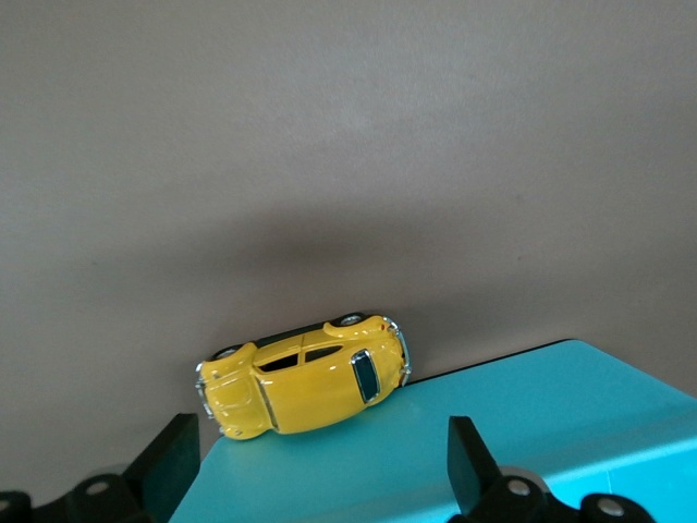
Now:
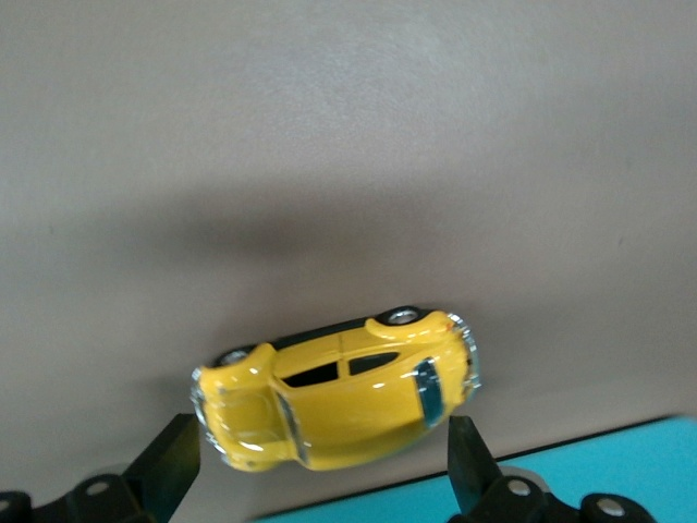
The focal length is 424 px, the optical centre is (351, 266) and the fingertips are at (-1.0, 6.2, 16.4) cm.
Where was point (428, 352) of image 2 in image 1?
[365, 345]
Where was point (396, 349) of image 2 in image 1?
[341, 343]
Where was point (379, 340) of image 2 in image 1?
[330, 337]
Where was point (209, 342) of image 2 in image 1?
[211, 340]
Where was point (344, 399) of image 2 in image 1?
[301, 380]
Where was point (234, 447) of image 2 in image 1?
[226, 419]
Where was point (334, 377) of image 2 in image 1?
[294, 364]
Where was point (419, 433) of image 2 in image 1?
[361, 405]
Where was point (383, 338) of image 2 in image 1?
[334, 336]
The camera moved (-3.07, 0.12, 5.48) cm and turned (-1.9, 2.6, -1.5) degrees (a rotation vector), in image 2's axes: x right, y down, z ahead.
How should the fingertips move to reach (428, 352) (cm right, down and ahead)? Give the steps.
In image 1: (365, 345)
Lens distortion: small
Corrected for the turn = (365, 345) rotated by (1.9, -2.6, 1.5) degrees = (344, 331)
Shift in x = 344 - 428 = -84 px
Pixels from centre = 344 - 351 = -7 px
Depth = (focal length · move right - pixels from centre · move ahead) / shift = (424 · (-3.07) - (-7) · 5.48) / (-84) = (-1301.68 - (-38.36)) / (-84) = -1263.32 / (-84) = 15.0 cm
Right of the camera = (x - centre x) · depth / focal length = (428 - 351) · 15.0 / 424 = 2.7 cm
Down from the camera = (y - centre y) · depth / focal length = (352 - 266) · 15.0 / 424 = 3.0 cm
Offset = (right, down, depth) - fingertips = (2.7, 3.0, 15.0) - (-1.0, 6.2, 16.4) = (3.7, -3.2, -1.4) cm
Between the fingers? no
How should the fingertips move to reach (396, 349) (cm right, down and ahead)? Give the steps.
In image 1: (341, 343)
Lens distortion: small
Corrected for the turn = (341, 343) rotated by (1.9, -2.6, 1.5) degrees = (320, 328)
Shift in x = 320 - 396 = -76 px
Pixels from centre = 320 - 351 = -31 px
Depth = (focal length · move right - pixels from centre · move ahead) / shift = (424 · (-3.07) - (-31) · 5.48) / (-76) = (-1301.68 - (-169.88)) / (-76) = -1131.8 / (-76) = 14.9 cm
Right of the camera = (x - centre x) · depth / focal length = (396 - 351) · 14.9 / 424 = 1.6 cm
Down from the camera = (y - centre y) · depth / focal length = (349 - 266) · 14.9 / 424 = 2.9 cm
Offset = (right, down, depth) - fingertips = (1.6, 2.9, 14.9) - (-1.0, 6.2, 16.4) = (2.6, -3.3, -1.5) cm
Between the fingers? no
